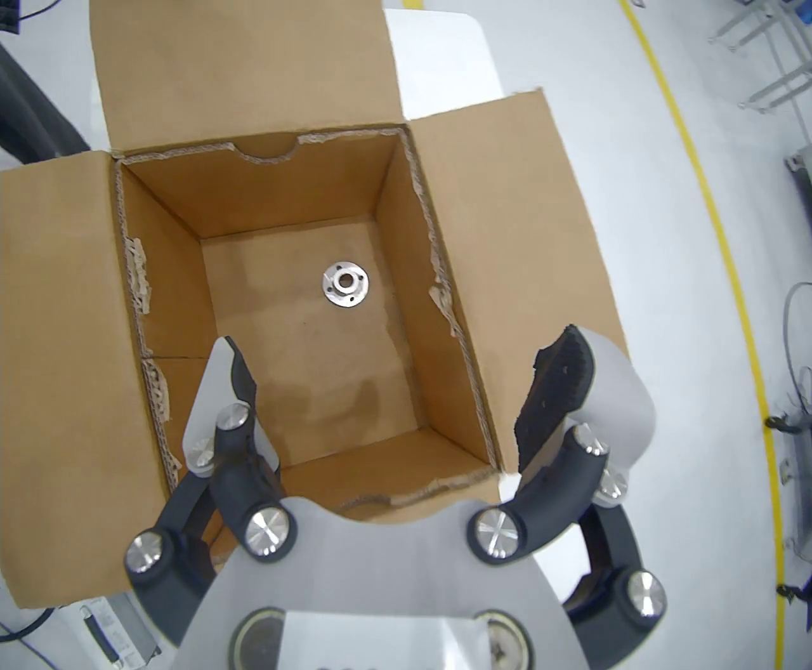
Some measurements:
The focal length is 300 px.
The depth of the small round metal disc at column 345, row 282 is 0.379 metres.
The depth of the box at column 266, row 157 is 0.255 metres.
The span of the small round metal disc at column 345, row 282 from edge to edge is 0.056 metres.
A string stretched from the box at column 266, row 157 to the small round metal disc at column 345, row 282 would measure 0.161 metres.
